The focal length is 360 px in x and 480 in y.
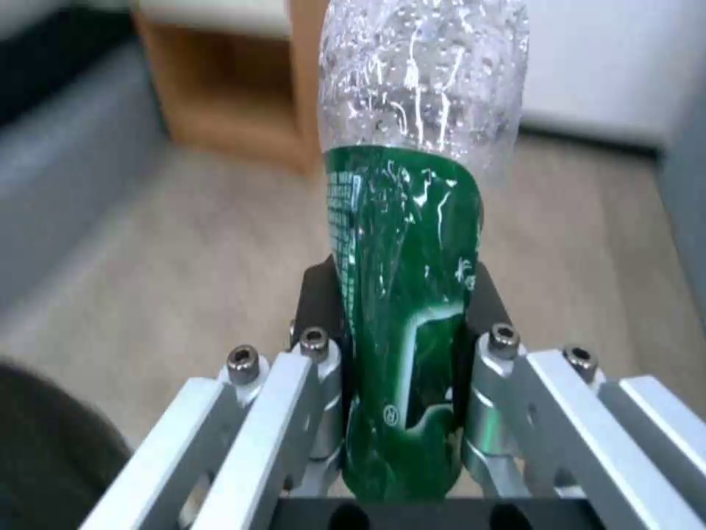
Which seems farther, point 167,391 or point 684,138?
point 684,138

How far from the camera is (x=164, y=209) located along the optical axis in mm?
822

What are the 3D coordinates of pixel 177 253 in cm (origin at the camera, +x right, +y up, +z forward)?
(-36.6, 1.9, 74.3)

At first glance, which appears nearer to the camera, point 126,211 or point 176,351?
point 176,351

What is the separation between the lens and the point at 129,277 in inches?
27.81

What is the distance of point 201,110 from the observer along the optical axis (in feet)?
3.094

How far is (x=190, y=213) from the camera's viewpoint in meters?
0.815

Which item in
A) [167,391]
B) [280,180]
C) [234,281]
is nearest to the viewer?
[167,391]

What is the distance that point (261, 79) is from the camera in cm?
104.2

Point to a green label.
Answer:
(405, 294)

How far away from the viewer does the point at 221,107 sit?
0.952 metres

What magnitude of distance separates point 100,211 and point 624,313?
106.7 cm

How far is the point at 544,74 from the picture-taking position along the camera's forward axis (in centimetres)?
87.6

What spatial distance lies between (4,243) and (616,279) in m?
1.121

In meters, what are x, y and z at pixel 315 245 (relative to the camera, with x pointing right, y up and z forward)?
(-0.081, 0.032, 0.755)

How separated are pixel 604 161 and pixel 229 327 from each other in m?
0.956

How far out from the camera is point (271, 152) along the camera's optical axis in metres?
0.867

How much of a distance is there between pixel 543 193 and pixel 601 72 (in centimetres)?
25.1
